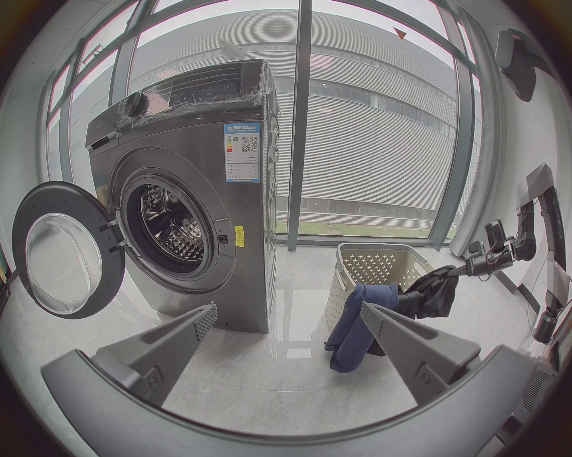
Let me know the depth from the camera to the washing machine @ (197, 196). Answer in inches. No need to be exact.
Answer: Close to 12in.
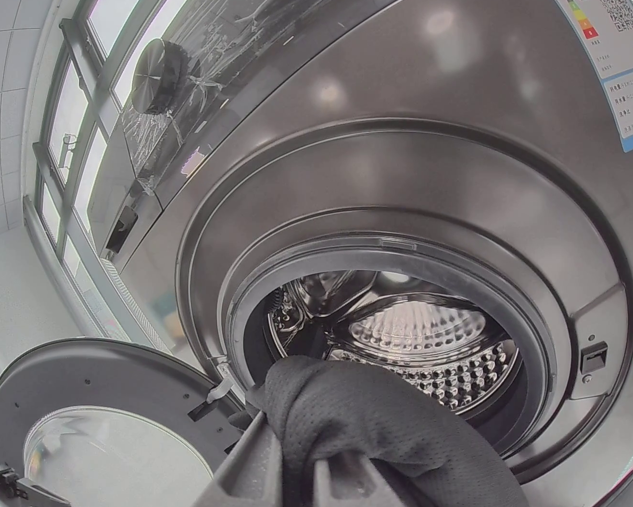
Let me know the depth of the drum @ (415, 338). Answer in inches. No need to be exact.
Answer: Close to 20in.
